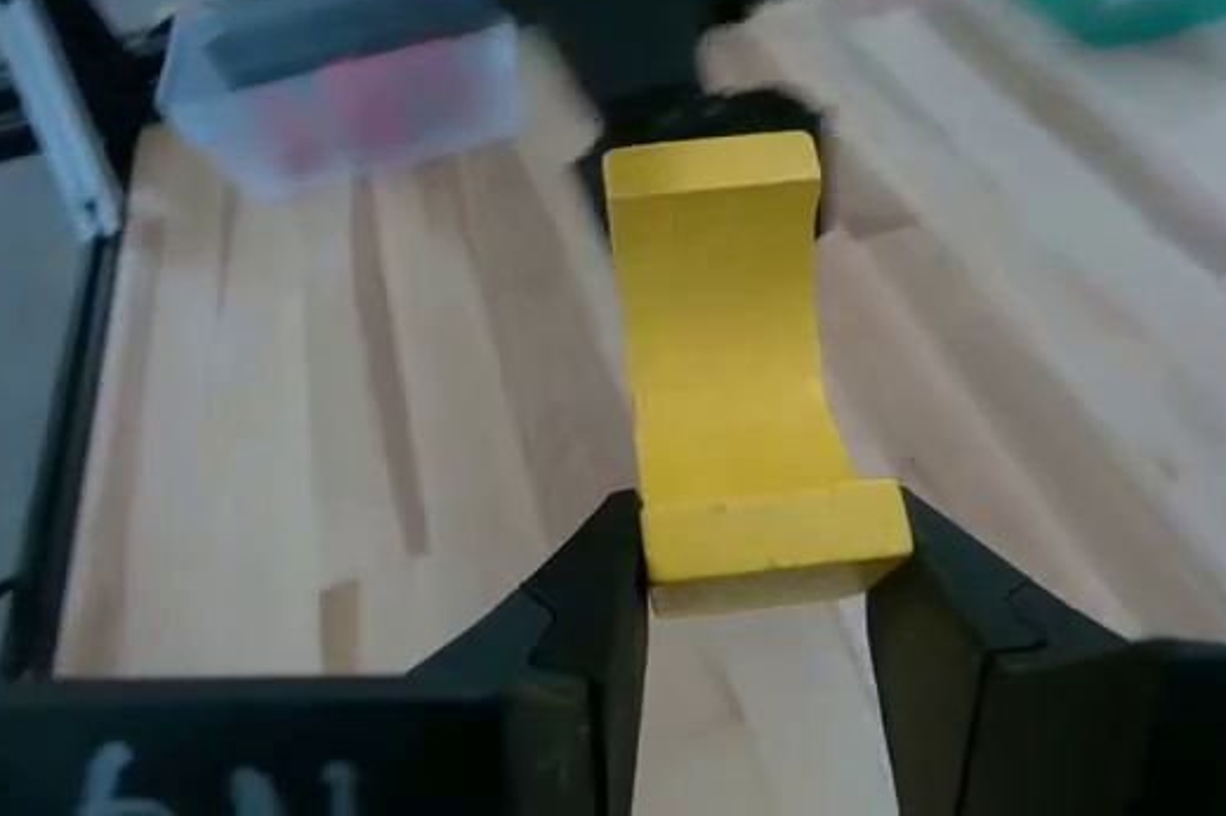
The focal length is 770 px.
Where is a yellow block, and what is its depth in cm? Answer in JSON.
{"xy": [769, 529], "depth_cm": 8.6}
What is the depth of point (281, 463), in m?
0.330
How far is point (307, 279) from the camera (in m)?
0.399
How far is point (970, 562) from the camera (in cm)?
8.0
